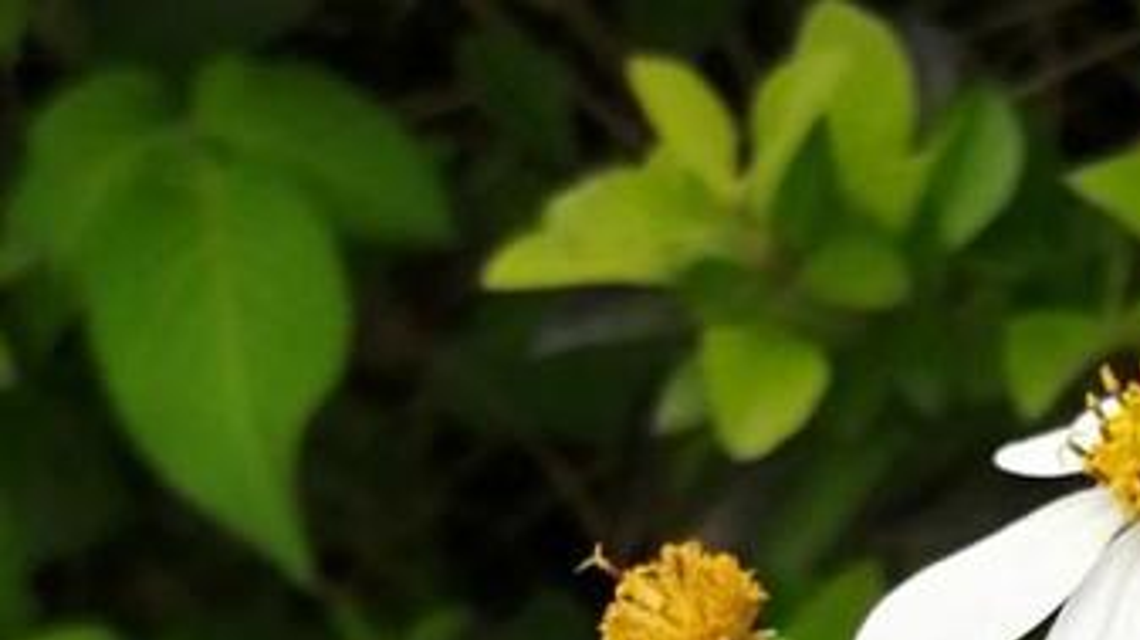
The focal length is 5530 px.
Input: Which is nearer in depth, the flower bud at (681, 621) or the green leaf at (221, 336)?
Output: the flower bud
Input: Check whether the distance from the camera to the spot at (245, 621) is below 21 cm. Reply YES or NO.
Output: NO
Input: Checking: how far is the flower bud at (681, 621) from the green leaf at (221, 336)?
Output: about 8.4 cm
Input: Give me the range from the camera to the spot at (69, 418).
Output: about 37.7 cm
